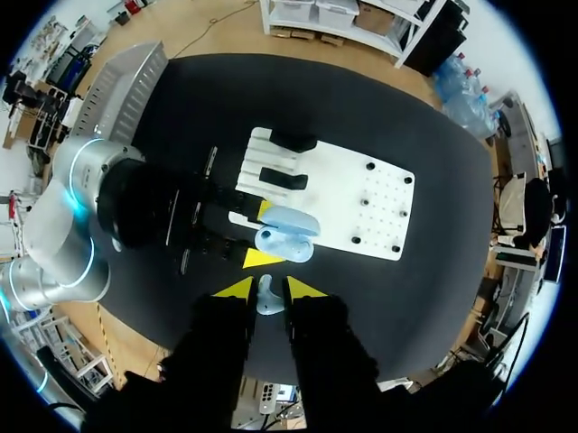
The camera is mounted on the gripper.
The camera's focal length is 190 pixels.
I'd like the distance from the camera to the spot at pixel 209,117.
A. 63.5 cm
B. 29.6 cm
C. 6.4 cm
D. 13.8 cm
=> B. 29.6 cm
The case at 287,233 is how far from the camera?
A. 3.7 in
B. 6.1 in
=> B. 6.1 in
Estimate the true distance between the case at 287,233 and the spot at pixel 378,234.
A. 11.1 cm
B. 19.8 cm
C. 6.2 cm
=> B. 19.8 cm
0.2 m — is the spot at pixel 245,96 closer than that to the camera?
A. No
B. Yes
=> A. No
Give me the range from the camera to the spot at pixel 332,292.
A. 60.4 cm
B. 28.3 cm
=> B. 28.3 cm
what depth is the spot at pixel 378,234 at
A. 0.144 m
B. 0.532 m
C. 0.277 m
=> C. 0.277 m
